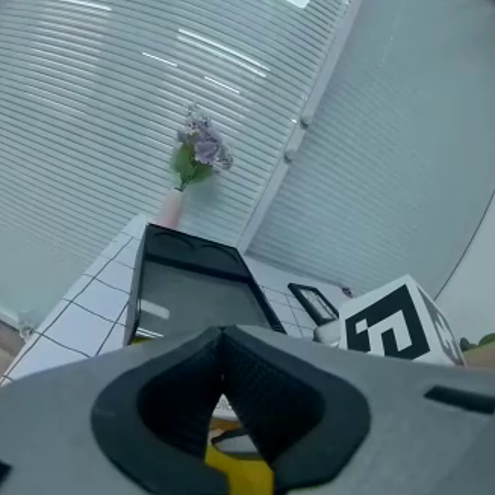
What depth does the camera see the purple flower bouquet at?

46.3 centimetres

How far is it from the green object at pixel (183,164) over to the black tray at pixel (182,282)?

29.2 centimetres

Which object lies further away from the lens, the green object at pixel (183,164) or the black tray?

the green object

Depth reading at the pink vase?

56.8 centimetres

